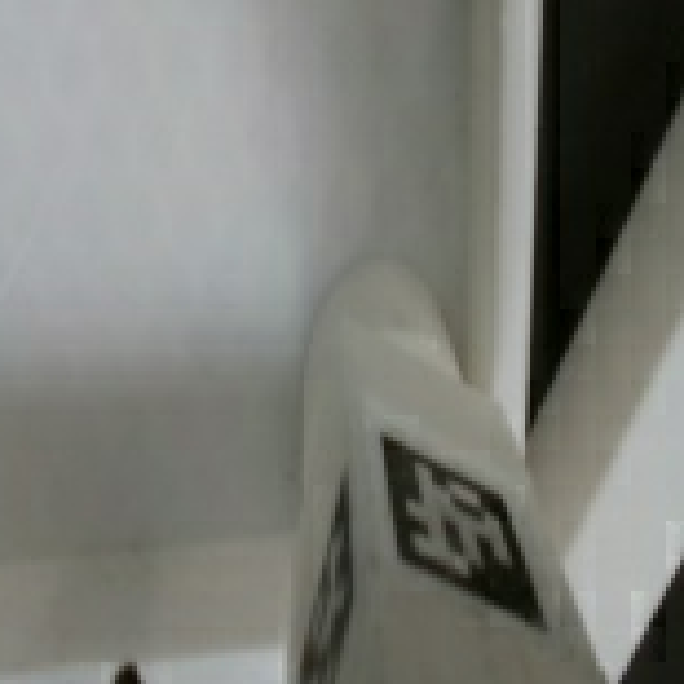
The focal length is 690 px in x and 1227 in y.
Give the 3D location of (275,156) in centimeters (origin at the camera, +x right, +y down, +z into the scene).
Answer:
(-1.3, -2.1, 14.4)

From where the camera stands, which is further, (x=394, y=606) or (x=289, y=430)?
(x=289, y=430)

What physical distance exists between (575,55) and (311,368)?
6.7 cm

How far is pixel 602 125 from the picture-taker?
5.84 inches

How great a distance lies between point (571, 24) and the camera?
14.4 centimetres

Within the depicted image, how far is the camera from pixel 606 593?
13.6cm

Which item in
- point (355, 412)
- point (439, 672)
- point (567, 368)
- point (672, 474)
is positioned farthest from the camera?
point (567, 368)

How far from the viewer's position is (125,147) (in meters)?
0.142

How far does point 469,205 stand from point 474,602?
75 millimetres

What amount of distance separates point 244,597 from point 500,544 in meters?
0.071

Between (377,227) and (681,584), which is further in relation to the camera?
(681,584)

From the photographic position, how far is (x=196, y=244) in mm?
147

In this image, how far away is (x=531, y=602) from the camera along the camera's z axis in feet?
0.278

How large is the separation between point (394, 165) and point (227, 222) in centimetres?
3.5

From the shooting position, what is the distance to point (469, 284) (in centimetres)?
14.7

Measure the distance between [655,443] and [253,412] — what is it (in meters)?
0.083

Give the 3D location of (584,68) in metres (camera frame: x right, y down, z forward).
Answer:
(0.051, -0.033, 0.146)

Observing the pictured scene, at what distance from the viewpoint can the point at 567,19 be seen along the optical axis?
0.471ft

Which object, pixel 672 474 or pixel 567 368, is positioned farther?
pixel 567 368

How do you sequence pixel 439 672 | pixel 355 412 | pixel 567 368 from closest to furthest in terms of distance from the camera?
pixel 439 672 → pixel 355 412 → pixel 567 368

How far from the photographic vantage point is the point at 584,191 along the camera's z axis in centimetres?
15.1

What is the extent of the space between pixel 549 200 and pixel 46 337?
0.107 meters

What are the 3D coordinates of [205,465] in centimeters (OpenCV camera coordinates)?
(-3.0, 1.5, 15.6)
